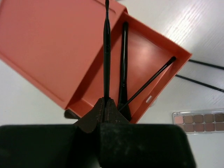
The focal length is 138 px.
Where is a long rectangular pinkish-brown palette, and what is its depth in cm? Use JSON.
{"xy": [199, 121], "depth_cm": 31.2}
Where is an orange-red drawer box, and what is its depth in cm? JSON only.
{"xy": [45, 38], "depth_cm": 22.5}
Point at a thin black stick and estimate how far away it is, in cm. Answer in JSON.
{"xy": [106, 52], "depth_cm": 12.8}
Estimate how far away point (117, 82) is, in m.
0.272
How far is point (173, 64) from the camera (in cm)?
23.9
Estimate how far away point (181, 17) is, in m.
0.301
